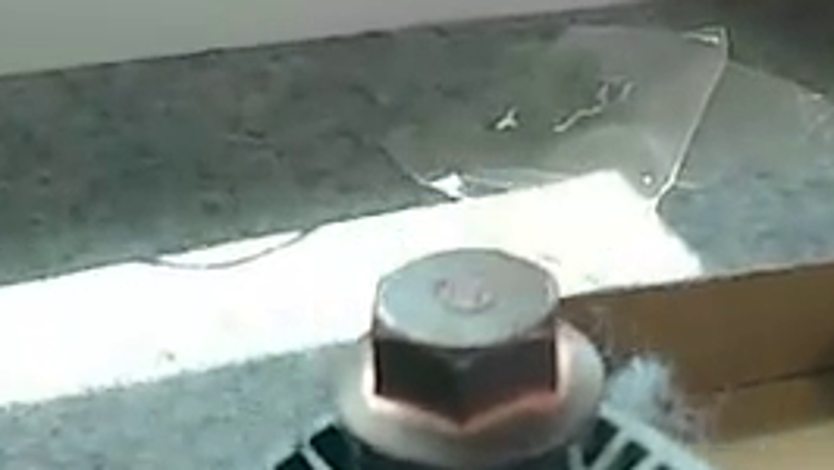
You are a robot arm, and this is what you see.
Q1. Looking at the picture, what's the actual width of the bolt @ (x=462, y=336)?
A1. 15 millimetres.

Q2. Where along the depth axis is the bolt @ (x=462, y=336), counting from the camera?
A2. 114 millimetres.

